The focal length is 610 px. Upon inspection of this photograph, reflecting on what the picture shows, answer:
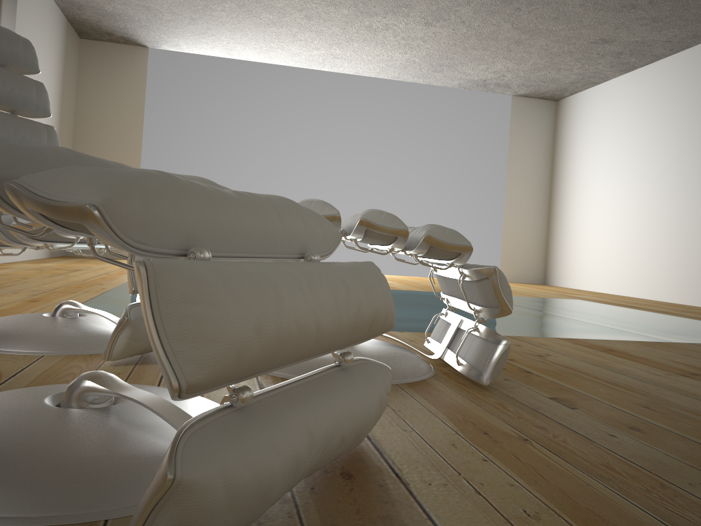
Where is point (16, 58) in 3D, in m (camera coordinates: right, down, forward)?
(-1.11, -0.62, 2.01)

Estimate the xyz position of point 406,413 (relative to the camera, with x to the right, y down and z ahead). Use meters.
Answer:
(0.11, 0.34, 1.21)

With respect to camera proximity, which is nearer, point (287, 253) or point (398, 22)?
point (287, 253)

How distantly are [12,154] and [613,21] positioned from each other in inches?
224

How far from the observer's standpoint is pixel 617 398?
4.85ft

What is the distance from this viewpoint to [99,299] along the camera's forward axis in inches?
110

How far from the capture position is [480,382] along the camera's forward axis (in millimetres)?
1458

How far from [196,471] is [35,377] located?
93 centimetres

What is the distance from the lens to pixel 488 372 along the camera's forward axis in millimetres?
1453

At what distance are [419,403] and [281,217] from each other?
0.61 m

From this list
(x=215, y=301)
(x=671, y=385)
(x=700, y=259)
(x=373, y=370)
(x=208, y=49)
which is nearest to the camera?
(x=215, y=301)

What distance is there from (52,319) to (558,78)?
6.65 meters

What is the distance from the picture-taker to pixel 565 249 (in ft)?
25.2

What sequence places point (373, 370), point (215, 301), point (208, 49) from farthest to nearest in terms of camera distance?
point (208, 49) → point (373, 370) → point (215, 301)

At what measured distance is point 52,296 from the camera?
2.78 meters

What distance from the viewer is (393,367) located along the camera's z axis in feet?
4.98

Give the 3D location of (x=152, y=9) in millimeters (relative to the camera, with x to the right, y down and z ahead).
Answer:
(-1894, -2243, 5799)

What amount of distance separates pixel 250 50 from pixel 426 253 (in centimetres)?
589

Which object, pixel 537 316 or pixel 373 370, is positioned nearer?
pixel 373 370

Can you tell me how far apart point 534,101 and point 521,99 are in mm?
177

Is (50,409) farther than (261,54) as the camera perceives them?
No

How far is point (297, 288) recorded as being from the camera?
2.25 ft

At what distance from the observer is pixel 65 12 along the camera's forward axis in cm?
604
